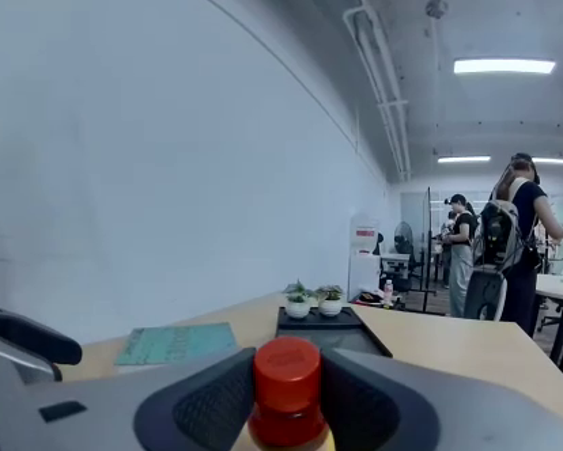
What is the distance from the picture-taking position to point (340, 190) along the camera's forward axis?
1.987 meters

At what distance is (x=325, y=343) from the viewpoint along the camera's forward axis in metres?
0.368

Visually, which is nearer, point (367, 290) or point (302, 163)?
point (302, 163)

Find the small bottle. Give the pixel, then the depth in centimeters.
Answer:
[290,425], 7.9 centimeters

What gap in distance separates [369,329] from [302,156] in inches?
47.31

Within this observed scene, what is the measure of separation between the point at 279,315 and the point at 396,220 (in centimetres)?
520.8

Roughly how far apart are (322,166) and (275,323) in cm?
136.7

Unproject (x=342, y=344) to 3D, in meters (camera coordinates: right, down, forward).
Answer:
(0.122, 0.237, 0.360)

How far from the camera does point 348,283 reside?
2.146 metres

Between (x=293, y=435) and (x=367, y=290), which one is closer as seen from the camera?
(x=293, y=435)

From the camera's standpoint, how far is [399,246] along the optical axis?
462.3 cm

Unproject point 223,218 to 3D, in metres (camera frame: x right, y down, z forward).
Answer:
(-0.234, -0.032, 0.815)

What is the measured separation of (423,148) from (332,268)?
4.893 meters

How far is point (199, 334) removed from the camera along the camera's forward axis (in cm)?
44.2

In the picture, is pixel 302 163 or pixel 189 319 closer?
pixel 189 319

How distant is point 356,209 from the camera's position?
245.2cm

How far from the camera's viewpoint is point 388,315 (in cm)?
64.6

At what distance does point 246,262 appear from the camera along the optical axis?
0.904 m
